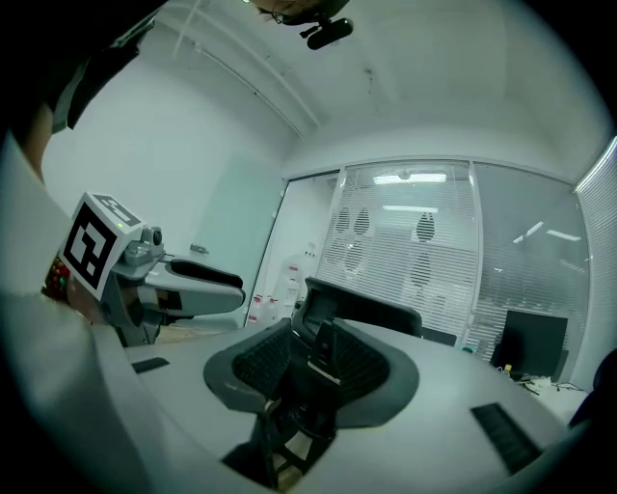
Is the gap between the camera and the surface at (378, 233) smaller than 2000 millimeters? Yes
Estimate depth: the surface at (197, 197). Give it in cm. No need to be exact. Roughly 142 centimeters from the viewpoint.
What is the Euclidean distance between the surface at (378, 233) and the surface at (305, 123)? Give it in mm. Straight line: 2382 millimeters.
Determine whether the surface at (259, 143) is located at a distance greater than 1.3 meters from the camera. Yes
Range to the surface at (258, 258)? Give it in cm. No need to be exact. That's 199 centimeters.
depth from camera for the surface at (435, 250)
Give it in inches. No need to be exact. 33 inches.
